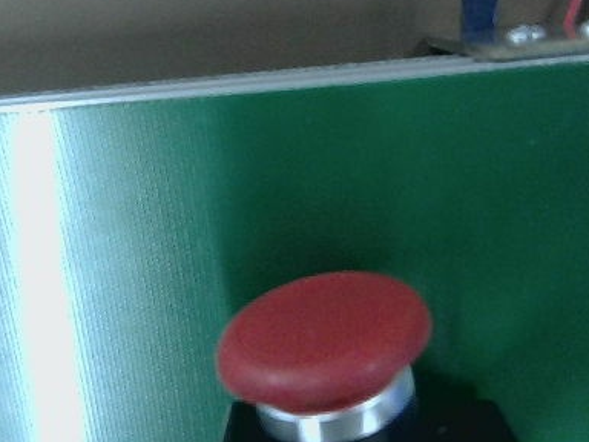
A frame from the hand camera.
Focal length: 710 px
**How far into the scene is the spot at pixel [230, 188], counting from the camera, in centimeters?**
14 cm

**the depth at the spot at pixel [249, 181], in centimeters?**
14 cm

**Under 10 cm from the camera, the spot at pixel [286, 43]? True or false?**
false

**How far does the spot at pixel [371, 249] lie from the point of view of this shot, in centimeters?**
15 cm

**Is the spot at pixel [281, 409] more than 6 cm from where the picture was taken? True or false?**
true

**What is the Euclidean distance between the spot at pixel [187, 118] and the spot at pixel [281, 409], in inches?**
2 in

